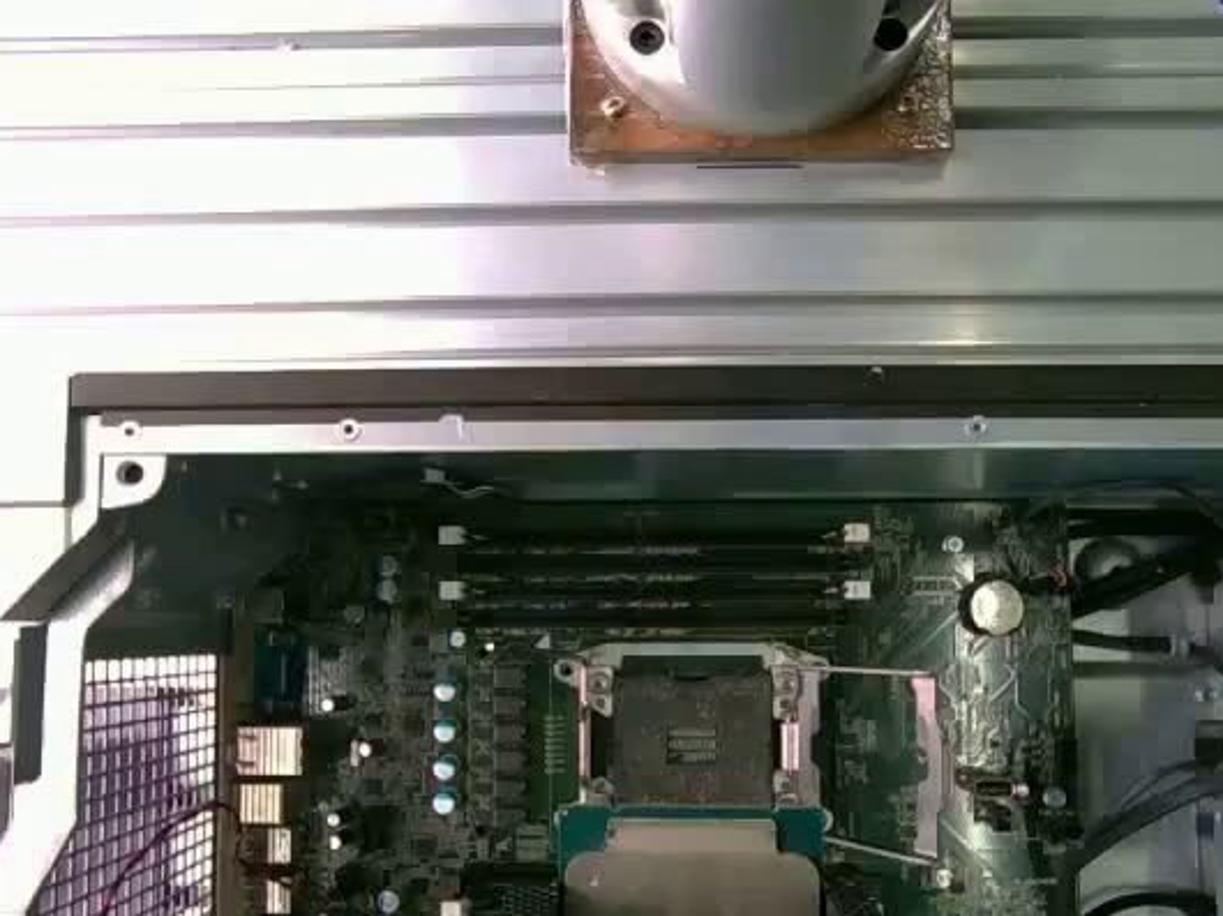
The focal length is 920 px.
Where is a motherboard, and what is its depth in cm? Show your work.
Position in the image: (428, 635)
Endpoints: (238, 748), (1074, 762)
Size in the image = √((1074 - 238)² + (762 - 748)²) = 836 px
Real size ≈ 30.1 cm
Depth = focal length × real size / size in the image = 920 × 30.1 / 836 = 33.1 cm
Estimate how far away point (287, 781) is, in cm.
32.2
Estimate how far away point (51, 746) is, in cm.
21.5
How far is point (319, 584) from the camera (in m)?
0.35
